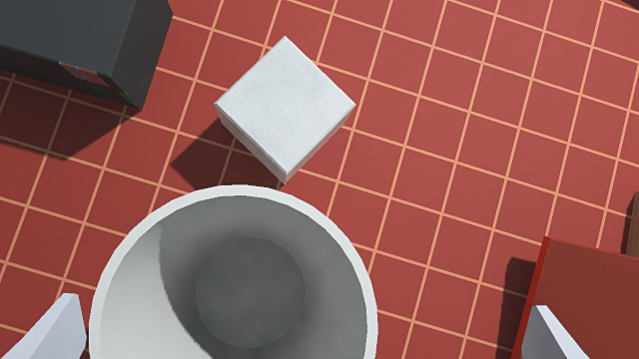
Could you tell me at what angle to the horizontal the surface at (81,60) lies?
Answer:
0°
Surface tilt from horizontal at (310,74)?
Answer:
0°
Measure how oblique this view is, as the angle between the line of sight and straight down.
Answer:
8°
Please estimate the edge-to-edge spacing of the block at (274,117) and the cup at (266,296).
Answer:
1.9cm
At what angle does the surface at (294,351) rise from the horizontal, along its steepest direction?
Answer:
83°
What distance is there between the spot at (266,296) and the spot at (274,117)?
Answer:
8.3cm
